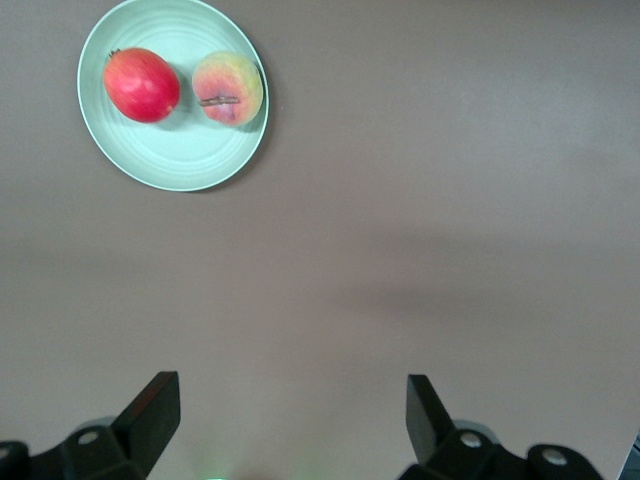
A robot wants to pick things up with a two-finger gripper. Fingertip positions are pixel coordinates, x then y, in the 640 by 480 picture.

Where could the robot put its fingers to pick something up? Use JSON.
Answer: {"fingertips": [[138, 128], [152, 44]]}

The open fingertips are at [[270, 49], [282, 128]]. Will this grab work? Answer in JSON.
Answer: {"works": false, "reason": "misses"}

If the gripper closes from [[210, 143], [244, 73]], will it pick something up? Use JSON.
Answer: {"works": false, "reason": "finger_hits_object"}

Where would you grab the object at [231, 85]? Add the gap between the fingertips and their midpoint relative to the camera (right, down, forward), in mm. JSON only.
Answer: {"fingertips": [[213, 125], [247, 53]], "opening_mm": 90, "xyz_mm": [-108, -177, 450]}

